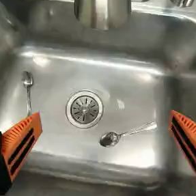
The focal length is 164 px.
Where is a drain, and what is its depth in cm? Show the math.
Pixel: (84, 110)
Edges: (84, 90), (84, 128)
Size in pixels = 128 − 90 = 38 px
Actual size ≈ 11.6 cm
Distance = focal length × actual size ÷ size in pixels = 164 × 11.6 ÷ 38 = 50.1 cm
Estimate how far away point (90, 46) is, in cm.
49.1
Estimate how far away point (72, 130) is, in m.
0.489
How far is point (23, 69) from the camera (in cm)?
51.5
